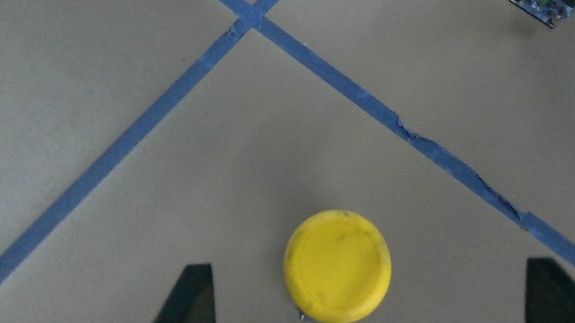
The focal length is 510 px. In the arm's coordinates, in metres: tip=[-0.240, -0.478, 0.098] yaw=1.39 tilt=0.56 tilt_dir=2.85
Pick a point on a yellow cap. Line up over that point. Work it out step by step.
Yellow cap: at (337, 258)
Spot straight below the gripper: (359, 279)
Error right in the picture ≈ -0.007 m
Error up in the picture ≈ 0.007 m
Picture right, in the arm's axes = (cos(yaw), sin(yaw)) = (cos(1.39), sin(1.39)) = (0.180, 0.984)
Picture up, in the arm's axes = (-sin(yaw), cos(yaw)) = (-0.984, 0.180)
Move = error right · picture right + error up · picture up = -0.007 · (0.180, 0.984) + 0.007 · (-0.984, 0.180) = (-0.008, -0.006) m
Goal = tip + move = (-0.240, -0.478) + (-0.008, -0.006) = (-0.248, -0.484) m
Length of the move = √((-0.008)² + (-0.006)²) = 0.010 m
Lined up to begin with (within 0.02 m)? 0.010 < 0.02, so yes
